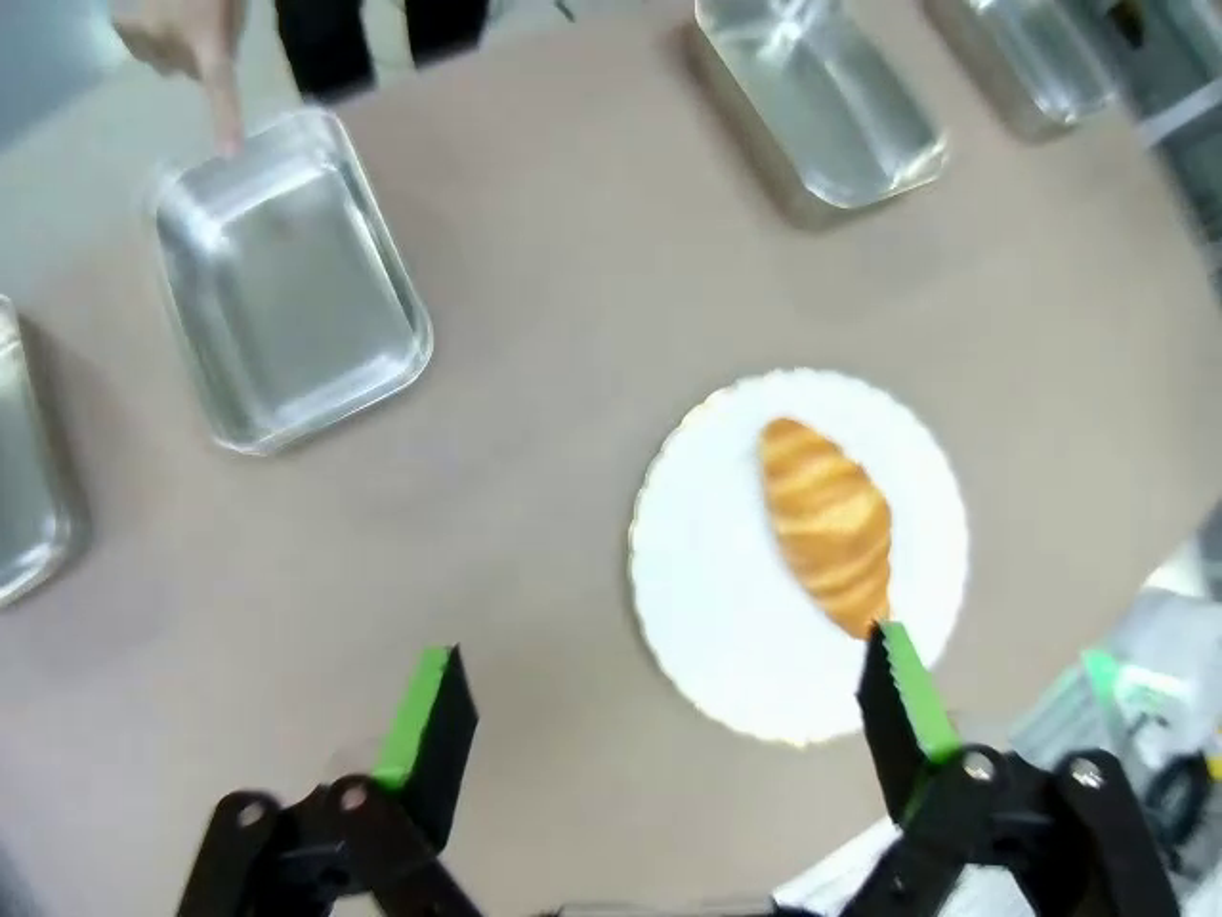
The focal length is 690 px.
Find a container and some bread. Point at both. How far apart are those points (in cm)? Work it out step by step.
Container: pixel (289, 287), depth ≈ 38.0 cm
Bread: pixel (825, 522), depth ≈ 37.1 cm
Gap across the image ≈ 34.4 cm
Depth gap = 38.0 - 37.1 = 0.9 cm
Total distance = √(gap across the image² + depth gap²) = √(34.4² + 0.9²) = 34.4 cm
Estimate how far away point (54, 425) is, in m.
0.333
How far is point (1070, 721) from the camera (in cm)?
61.0
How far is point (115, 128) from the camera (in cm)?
121.0
